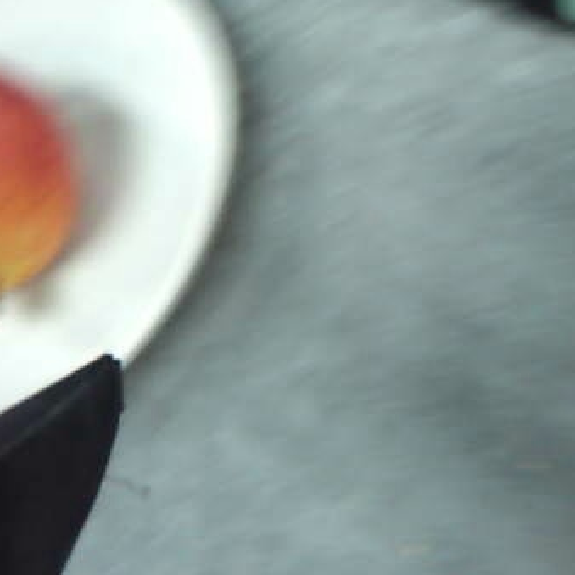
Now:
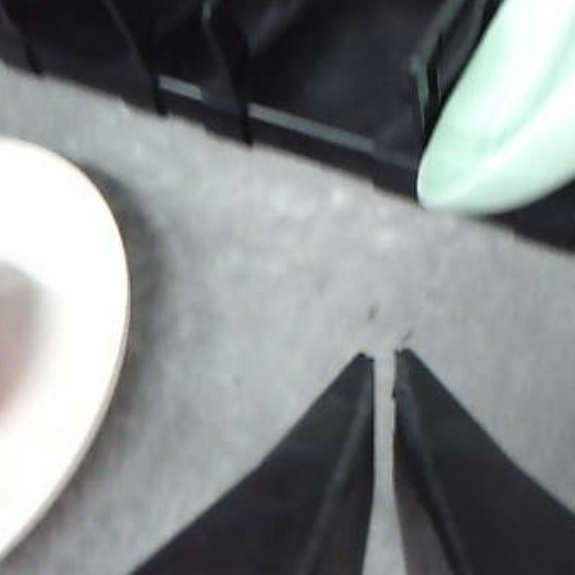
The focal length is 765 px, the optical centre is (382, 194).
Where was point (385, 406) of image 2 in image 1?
[515, 261]
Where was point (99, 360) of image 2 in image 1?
[194, 193]
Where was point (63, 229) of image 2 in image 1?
[151, 48]
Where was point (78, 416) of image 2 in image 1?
[174, 251]
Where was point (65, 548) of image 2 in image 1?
[164, 386]
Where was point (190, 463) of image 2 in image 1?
[294, 309]
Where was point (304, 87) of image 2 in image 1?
out of view
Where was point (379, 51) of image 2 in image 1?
out of view
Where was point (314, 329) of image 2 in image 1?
[433, 171]
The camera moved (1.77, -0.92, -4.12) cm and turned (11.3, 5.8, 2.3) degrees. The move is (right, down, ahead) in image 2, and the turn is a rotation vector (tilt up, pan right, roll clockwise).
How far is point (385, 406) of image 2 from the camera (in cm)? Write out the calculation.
In image 1: (515, 261)
Lens distortion: small
With the camera's turn undone = (515, 261) rotated by (-11.3, -5.8, -2.3) degrees = (445, 412)
Disparity in x = 445 - 385 = 60 px
Pixels from centre = 445 - 382 = 63 px
Depth = (focal length * move right - pixels from centre * move ahead) / disparity = (765 * 1.77 - 63 * (-4.12)) / 60 = (1354.05 - (-259.56)) / 60 = 1613.61 / 60 = 26.9 cm
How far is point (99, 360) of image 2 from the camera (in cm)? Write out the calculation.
In image 1: (194, 193)
Lens distortion: small
With the camera's turn undone = (194, 193) rotated by (-11.3, -5.8, -2.3) degrees = (108, 358)
Disparity in x = 108 - 99 = 9 px, too small to triangulate
Depth by eye ~ 28.7 cm
